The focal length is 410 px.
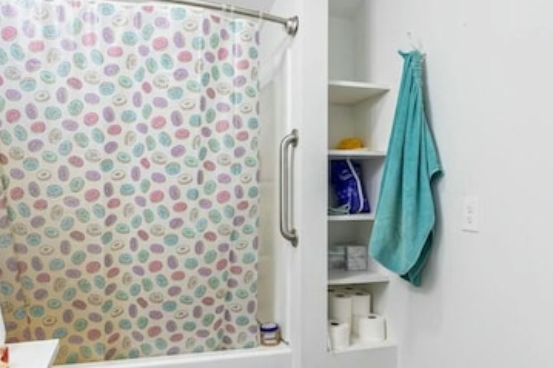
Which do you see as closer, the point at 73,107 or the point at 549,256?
the point at 549,256

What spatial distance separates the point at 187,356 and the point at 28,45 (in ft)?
4.42

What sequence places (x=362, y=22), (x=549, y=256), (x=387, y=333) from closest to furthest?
(x=549, y=256) → (x=387, y=333) → (x=362, y=22)

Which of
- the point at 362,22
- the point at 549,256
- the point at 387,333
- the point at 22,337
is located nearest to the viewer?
the point at 549,256

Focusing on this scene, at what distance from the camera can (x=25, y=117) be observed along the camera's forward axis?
4.79 feet

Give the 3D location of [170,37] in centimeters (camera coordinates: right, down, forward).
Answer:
(-43, -58, 163)

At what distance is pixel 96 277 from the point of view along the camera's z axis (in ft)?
5.07

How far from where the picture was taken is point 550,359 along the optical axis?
3.85 feet

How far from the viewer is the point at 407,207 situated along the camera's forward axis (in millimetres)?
1578

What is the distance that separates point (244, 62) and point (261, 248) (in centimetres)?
89

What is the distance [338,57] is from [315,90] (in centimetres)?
61

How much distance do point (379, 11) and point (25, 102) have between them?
1.62 metres

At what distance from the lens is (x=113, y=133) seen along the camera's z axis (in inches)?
61.7

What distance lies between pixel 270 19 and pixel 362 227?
1.07 m

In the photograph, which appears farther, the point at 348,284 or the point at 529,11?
the point at 348,284

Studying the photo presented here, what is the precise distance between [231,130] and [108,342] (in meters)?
1.01

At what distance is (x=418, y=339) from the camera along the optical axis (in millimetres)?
1690

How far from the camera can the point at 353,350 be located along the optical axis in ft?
5.69

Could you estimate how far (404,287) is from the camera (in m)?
1.77

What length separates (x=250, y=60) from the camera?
5.77 ft

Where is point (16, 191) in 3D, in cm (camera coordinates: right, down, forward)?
(-97, 3, 144)

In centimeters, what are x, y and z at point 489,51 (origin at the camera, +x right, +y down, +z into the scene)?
(69, -43, 142)

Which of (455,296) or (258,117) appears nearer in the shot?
(455,296)
